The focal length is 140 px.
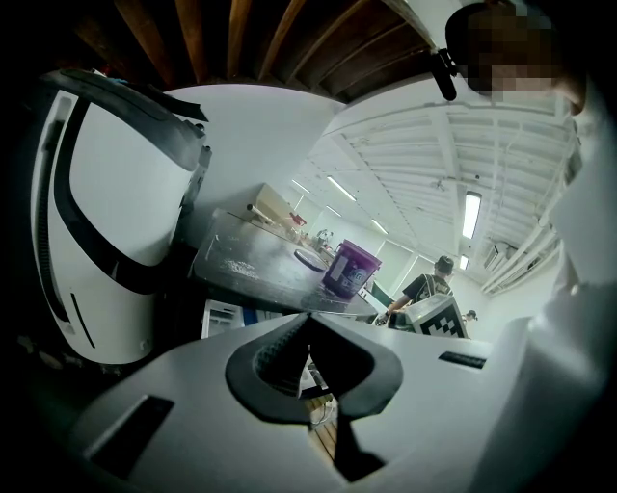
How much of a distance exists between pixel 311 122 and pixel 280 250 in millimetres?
1636

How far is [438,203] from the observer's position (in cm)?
219.6

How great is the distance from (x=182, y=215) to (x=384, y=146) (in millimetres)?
2670

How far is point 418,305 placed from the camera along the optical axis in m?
0.173

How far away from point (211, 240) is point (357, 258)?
41.1cm

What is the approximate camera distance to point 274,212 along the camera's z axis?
148.6 cm

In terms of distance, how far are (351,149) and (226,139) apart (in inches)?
84.29

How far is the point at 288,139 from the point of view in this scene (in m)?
1.364

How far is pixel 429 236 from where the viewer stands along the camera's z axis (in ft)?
11.999

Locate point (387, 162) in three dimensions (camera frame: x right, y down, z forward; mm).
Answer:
(1410, -1434, 2189)

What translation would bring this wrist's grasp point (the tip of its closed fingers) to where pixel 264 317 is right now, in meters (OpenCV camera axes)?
(-0.092, 0.093, 0.155)

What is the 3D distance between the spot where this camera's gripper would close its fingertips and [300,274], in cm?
33.2

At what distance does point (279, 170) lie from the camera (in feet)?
4.904

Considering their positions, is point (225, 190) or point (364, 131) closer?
point (225, 190)

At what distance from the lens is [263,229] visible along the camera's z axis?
70.4cm

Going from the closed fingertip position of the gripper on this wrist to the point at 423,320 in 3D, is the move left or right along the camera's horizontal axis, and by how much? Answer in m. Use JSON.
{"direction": "right", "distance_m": 0.122}

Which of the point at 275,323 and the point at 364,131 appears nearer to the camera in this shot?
the point at 275,323

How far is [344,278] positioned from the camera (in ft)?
1.532

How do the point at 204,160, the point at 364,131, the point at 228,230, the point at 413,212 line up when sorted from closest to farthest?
the point at 228,230, the point at 204,160, the point at 364,131, the point at 413,212

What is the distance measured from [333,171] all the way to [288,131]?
2.715 meters

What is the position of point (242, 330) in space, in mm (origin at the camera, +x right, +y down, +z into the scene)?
(-38, 51, 74)

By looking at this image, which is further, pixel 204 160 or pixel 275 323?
pixel 204 160

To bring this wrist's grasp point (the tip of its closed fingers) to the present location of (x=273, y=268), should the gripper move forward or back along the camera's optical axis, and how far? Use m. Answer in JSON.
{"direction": "forward", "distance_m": 0.258}

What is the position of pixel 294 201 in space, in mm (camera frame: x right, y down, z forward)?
(-580, -1936, 6596)

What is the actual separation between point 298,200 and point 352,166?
3929 mm

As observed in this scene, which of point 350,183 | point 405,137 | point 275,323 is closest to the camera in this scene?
point 275,323

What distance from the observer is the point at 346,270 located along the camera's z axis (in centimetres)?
46.4
